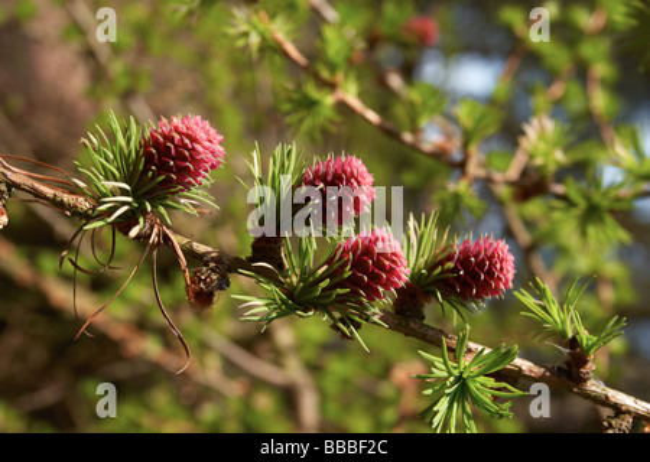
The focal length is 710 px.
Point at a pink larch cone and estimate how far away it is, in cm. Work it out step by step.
Location: (182, 152)
Edges: (143, 171), (220, 134)
Size in pixels = sqrt((220 - 143)**2 + (171 - 134)**2) = 85 px
Actual size ~ 1.4 cm
Distance = focal length * actual size / size in pixels = 710 * 1.4 / 85 = 11.7 cm
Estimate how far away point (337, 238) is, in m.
0.125
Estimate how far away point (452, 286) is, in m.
0.131
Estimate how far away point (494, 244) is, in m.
0.126
